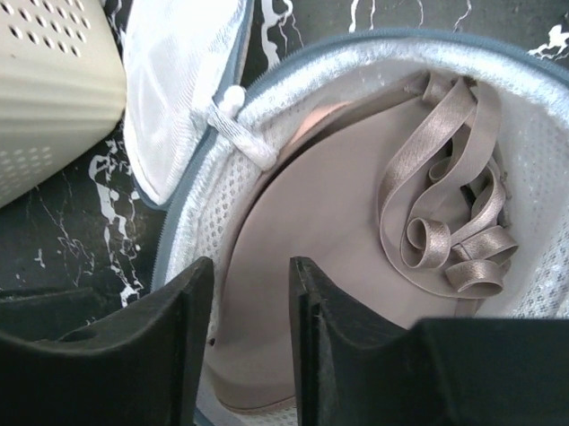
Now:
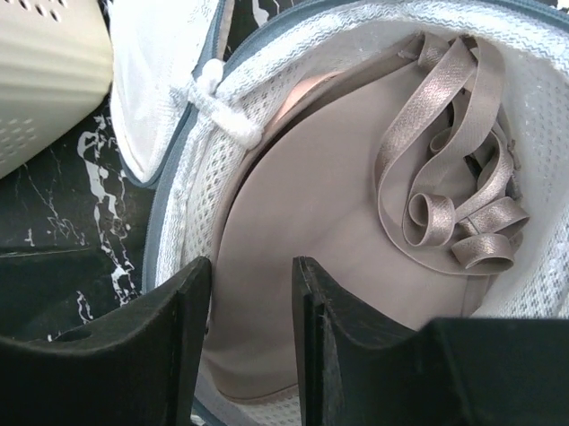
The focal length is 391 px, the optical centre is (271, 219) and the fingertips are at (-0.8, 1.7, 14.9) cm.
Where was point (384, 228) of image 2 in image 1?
[384, 249]
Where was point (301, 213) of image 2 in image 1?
[307, 233]
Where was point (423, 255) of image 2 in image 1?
[419, 276]
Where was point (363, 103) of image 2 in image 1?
[370, 132]
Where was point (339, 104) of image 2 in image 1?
[348, 131]
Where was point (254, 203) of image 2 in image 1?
[264, 222]
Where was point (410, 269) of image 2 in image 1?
[406, 289]
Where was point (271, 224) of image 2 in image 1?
[279, 243]
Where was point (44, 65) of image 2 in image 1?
[64, 99]
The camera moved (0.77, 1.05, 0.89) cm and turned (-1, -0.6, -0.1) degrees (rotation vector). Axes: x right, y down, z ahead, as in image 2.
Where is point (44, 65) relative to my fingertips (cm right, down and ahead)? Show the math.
Same point in image 1: (64, 99)
Lens distortion: small
Corrected for the turn = (64, 99) rotated by (1, 0.6, 0.1) degrees = (68, 92)
Disparity in y = 92 − 65 = 27 px
Pixels from centre = 92 − 219 = -127 px
Depth = (focal length × move down − pixels from centre × move ahead) / disparity = (391 × 1.05 − (-127) × 0.89) / 27 = (410.55 − (-113.03)) / 27 = 523.58 / 27 = 19.4 cm
Right of the camera = (x − centre x) × depth / focal length = (44 − 271) × 19.4 / 391 = -11.3 cm
Down from the camera = (y − centre y) × depth / focal length = (65 − 219) × 19.4 / 391 = -7.6 cm
From the fingertips = (right, down, depth) − fingertips = (-11.3, -7.6, 19.4) − (-0.8, 1.7, 14.9) = (-10.5, -9.3, 4.5) cm
Between the fingers? no
